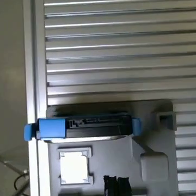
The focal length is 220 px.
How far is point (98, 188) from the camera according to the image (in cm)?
35.6

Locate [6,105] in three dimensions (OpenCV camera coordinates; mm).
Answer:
(-520, 43, 1221)

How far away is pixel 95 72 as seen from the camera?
1.232 feet

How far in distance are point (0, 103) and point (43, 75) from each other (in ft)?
3.172

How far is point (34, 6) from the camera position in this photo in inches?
15.27

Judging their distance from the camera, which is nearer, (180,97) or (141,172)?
(141,172)

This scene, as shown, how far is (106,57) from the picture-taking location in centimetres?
37.9

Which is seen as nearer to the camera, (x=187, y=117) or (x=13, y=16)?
(x=187, y=117)

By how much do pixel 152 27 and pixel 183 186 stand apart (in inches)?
11.04

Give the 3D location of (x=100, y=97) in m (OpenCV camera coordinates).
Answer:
(0.004, -0.001, 0.373)

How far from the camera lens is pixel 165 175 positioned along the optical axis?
22.1 cm

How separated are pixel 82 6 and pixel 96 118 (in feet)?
0.807

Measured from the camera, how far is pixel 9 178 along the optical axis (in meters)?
1.196

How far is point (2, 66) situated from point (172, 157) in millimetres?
1142

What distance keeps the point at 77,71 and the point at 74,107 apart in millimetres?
62

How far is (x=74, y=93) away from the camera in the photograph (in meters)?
0.375

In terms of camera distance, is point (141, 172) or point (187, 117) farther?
point (187, 117)

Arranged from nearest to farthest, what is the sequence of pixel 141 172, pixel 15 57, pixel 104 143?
pixel 141 172 → pixel 104 143 → pixel 15 57

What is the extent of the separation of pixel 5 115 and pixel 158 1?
108.3cm

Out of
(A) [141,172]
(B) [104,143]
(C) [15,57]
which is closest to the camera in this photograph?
(A) [141,172]

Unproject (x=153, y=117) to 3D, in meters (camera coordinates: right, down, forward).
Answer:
(0.090, 0.032, 0.344)

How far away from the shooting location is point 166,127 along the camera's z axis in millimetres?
361

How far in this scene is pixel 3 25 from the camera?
1.250 m
